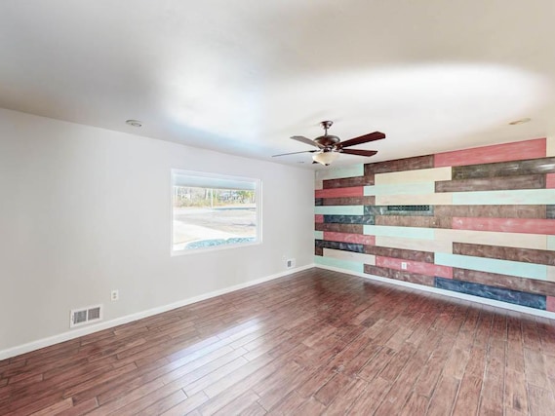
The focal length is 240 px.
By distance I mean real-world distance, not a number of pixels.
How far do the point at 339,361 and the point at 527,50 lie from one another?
279cm

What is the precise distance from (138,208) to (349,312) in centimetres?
326

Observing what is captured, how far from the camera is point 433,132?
306 centimetres

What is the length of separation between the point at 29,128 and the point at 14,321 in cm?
198

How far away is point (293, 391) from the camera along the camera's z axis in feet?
6.52

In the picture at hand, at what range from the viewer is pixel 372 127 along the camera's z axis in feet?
9.51

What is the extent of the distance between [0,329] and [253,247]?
3253 millimetres

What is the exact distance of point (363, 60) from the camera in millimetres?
1610

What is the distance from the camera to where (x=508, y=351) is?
8.25ft

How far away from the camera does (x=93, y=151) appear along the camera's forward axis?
2.94 meters

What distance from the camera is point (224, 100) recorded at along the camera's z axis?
2213 mm

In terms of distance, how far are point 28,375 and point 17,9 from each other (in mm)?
2812

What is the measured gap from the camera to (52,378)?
2.16 m

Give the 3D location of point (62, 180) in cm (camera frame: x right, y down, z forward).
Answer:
(-239, -30, 275)

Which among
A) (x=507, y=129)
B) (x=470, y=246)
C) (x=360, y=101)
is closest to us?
(x=360, y=101)

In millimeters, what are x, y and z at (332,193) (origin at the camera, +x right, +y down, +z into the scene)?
(1305, -346, 5762)

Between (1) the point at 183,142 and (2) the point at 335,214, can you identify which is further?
(2) the point at 335,214

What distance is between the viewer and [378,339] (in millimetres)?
2758

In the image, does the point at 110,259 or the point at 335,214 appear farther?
the point at 335,214

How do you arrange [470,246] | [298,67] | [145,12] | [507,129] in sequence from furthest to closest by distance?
[470,246]
[507,129]
[298,67]
[145,12]

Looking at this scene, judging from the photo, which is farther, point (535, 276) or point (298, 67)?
point (535, 276)

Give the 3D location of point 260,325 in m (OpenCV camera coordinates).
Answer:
(-0.21, 1.49, 3.07)

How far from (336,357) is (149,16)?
3008 millimetres
